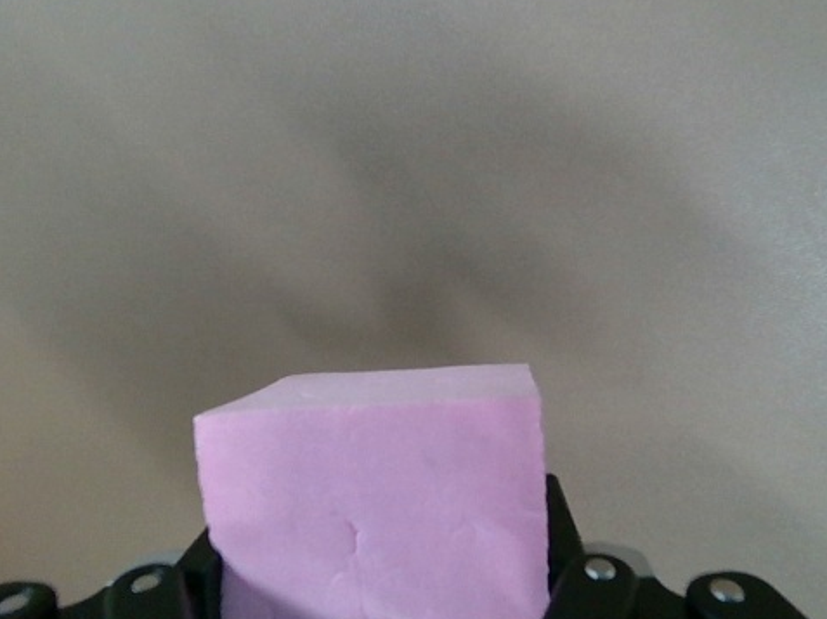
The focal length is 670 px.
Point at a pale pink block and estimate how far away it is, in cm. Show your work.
Position in the image: (373, 501)
Opposite edges: (210, 532), (544, 515)
Size in the image = √((544 - 210)² + (532 - 515)²) = 334 px
True size ≈ 5.8 cm
Distance from the camera = focal length · true size / size in the image = 670 · 5.8 / 334 = 11.6 cm
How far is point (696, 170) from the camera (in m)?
0.253
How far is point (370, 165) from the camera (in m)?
0.295
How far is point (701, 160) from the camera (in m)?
0.252
